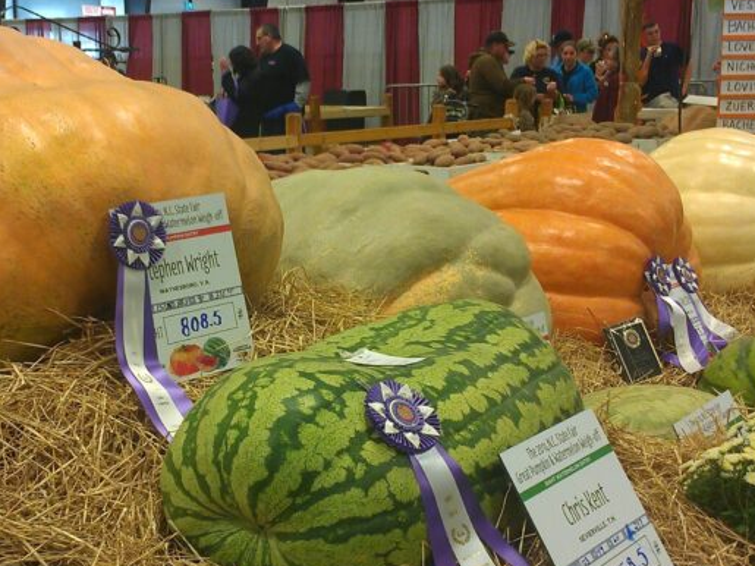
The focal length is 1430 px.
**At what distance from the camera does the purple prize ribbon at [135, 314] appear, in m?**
2.81 m

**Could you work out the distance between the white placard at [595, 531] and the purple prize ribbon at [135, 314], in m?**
0.97 m

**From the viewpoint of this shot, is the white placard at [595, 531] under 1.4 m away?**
No

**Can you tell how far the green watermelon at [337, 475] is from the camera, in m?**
2.35 m

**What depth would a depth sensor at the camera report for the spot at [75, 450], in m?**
2.61 m

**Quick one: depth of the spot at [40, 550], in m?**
2.40 m

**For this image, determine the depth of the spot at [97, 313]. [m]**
2.92 m

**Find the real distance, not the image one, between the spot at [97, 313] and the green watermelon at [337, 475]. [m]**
0.79 m

